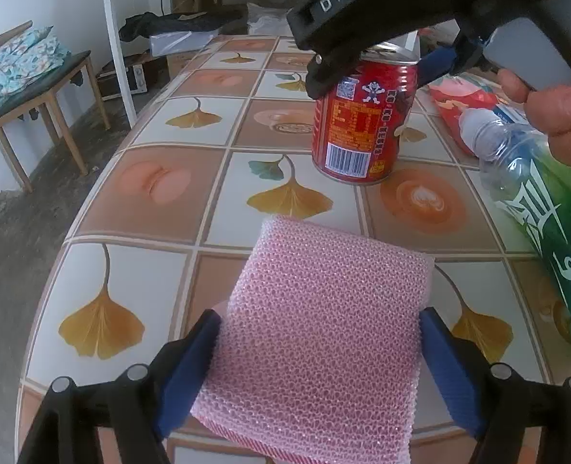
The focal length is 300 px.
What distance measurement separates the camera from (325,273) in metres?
0.121

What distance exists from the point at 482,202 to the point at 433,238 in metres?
0.071

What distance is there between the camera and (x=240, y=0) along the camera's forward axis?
1.527 m

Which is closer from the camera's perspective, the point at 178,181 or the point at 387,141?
the point at 387,141

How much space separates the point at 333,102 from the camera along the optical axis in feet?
0.540

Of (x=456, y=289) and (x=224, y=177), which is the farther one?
(x=224, y=177)

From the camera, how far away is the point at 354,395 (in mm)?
89

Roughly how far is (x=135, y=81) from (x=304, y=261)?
1764 millimetres

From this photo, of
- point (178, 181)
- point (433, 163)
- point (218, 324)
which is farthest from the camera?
point (433, 163)

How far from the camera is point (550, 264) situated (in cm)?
13.0

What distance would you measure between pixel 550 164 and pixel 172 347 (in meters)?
0.221

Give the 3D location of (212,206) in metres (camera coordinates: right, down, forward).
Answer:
(-0.046, -0.016, 0.183)

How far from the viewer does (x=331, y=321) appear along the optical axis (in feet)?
0.351

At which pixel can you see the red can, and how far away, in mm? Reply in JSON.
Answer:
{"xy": [360, 122], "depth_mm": 165}

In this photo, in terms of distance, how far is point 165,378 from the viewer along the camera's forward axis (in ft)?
0.231

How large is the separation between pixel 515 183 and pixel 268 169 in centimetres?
17.3

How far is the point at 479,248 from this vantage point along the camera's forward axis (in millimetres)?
165

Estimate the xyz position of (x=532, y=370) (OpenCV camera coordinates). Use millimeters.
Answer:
(133, 77, 107)

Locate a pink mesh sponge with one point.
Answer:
(319, 349)
